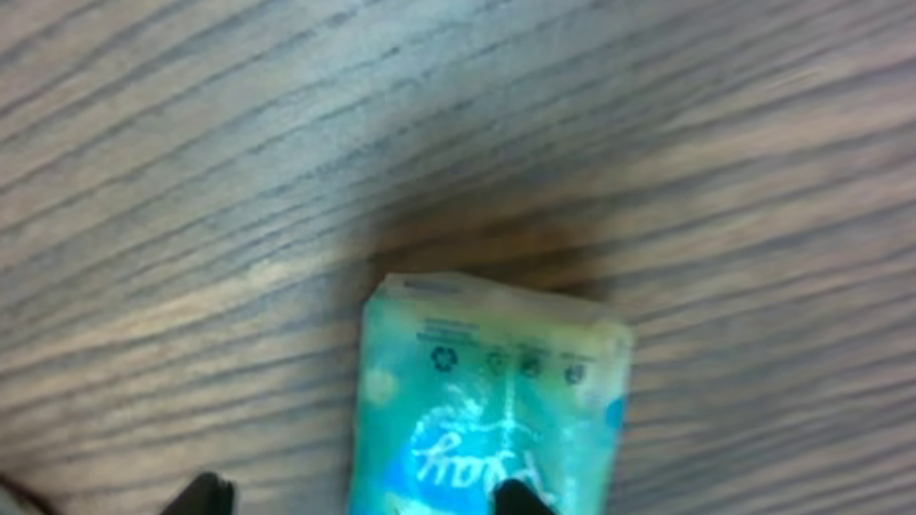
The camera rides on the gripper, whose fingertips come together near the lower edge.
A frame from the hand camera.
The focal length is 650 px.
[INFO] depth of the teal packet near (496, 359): 11.3 cm
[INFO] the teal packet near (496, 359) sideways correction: right by 2.1 cm
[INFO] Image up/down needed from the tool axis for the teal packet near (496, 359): up
